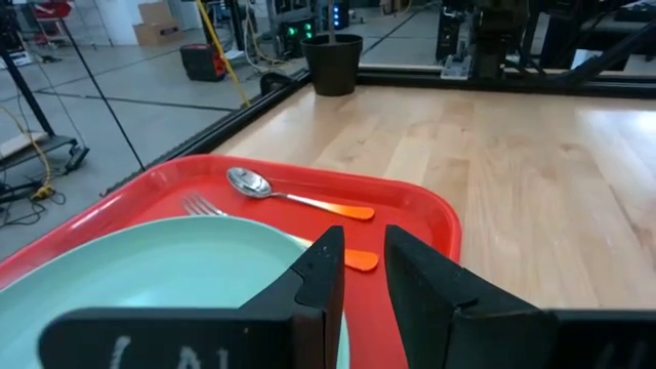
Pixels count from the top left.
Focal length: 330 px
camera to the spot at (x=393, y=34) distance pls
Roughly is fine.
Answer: approximately 537 cm
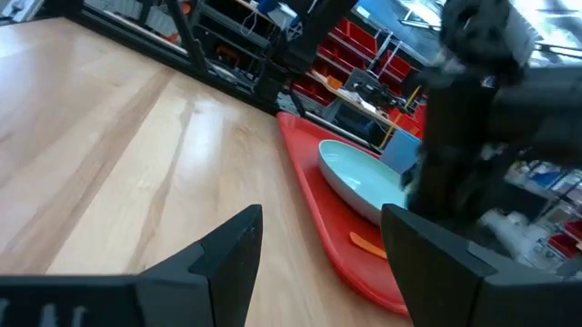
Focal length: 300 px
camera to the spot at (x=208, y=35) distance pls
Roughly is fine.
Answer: approximately 359 cm
